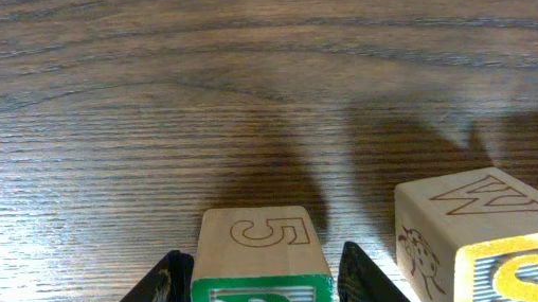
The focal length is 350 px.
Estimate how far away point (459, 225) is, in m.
0.077
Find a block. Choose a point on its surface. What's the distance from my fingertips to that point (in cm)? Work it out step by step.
Where the fingertips would meet: at (250, 269), depth ≈ 9.5 cm
Block: at (261, 277), depth ≈ 7.3 cm
Ahead = object depth − fingertip depth = 7.3 − 9.5 = -2.2 cm
Right of the fingertips ≈ 0.3 cm
Down from the fingertips ≈ -0.6 cm
Straight-line distance = √(ahead² + right² + down²) = √((-2.2)² + 0.3² + (-0.6)²) = 2.3 cm
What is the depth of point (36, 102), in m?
0.089
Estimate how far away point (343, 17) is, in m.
0.085
